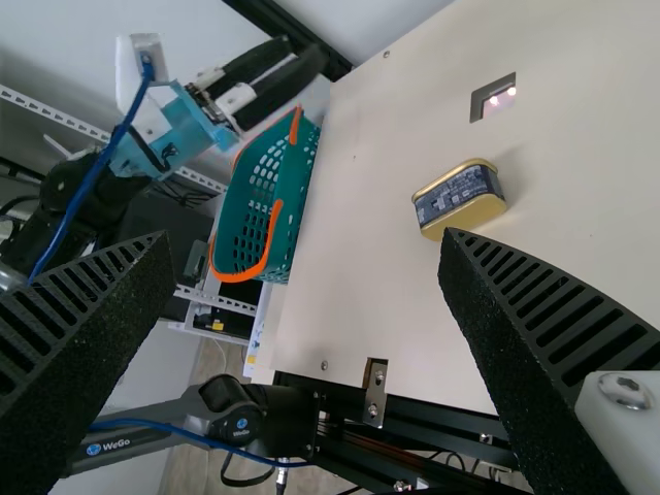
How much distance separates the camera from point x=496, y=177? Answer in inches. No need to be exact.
18
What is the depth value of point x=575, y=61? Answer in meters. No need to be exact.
0.44
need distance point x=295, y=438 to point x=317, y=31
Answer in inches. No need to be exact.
29
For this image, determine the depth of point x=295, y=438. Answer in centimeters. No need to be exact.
57
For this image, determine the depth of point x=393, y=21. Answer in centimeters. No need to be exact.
75
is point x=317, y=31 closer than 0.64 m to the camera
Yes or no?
no
